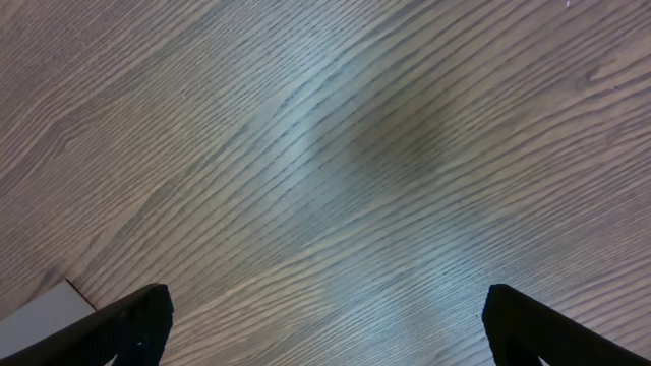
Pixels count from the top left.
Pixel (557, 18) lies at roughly twenty-four centimetres from the camera.
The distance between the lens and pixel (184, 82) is twenty-eight centimetres.
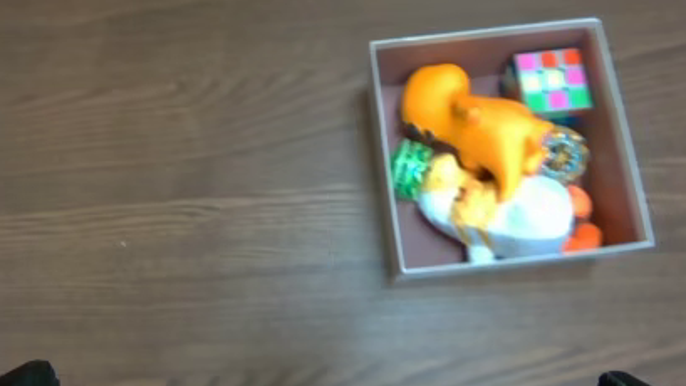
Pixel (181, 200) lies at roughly fifty-one centimetres from the camera.
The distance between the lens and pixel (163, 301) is forty-nine centimetres.
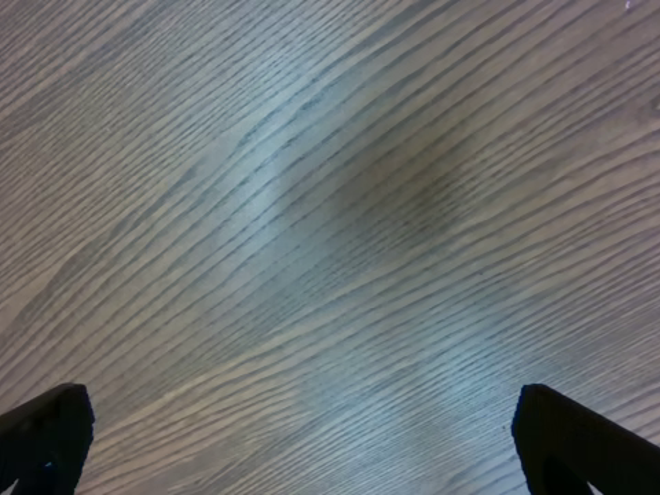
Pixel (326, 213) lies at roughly twenty-eight centimetres from the camera.
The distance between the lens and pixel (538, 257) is twenty-nine centimetres.
